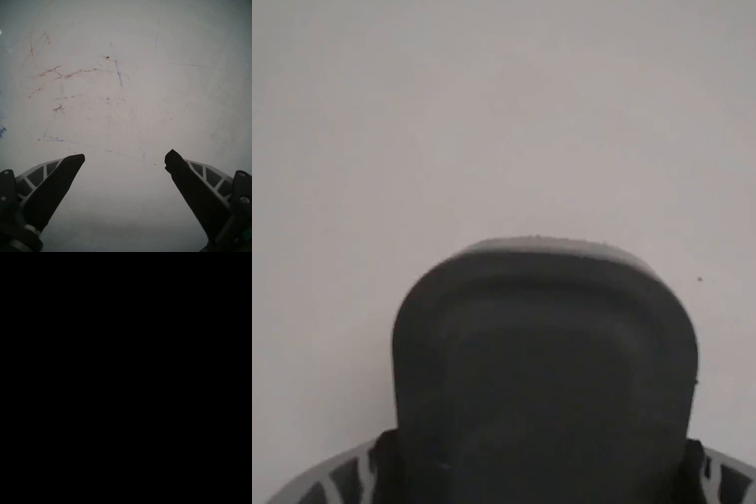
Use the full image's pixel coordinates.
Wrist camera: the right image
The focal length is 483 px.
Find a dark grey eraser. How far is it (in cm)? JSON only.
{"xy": [544, 464], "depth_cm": 9.8}
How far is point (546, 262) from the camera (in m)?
0.088
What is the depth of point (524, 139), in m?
0.124
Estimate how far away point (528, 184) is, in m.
0.126
